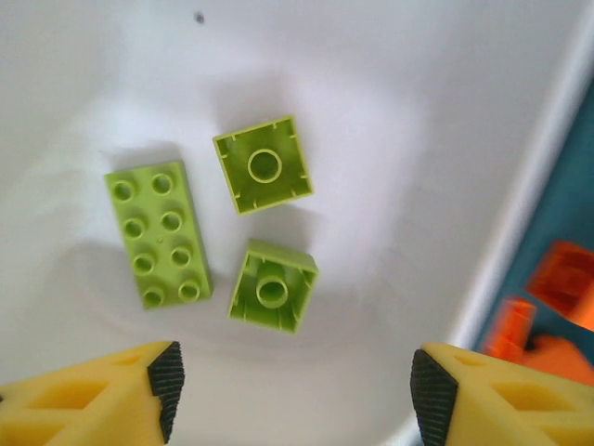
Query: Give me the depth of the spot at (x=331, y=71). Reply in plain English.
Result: The spot at (x=331, y=71) sits about 15.4 centimetres away.
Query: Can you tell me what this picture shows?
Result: It shows three lime green toy bricks on a white surface, with my gripper's two fingers at the bottom and some orange objects off to the right.
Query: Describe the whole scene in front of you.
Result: I'm looking down at a white surface that looks like the inside of a tub, with three green toy bricks on it, one studs up and two showing their hollow undersides. My two gripper fingers reach in from the bottom corners. On the right, past a pale rim, there are blurry orange pieces on a teal background.
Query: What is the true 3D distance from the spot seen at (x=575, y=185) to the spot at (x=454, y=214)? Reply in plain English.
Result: 9.4 centimetres
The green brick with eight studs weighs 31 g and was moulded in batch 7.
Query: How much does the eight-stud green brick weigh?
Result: 31 g
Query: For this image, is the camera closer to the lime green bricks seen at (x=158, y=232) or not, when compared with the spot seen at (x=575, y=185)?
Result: Yes
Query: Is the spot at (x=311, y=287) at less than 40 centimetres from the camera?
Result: Yes
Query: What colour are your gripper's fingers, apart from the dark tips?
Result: They are yellow.
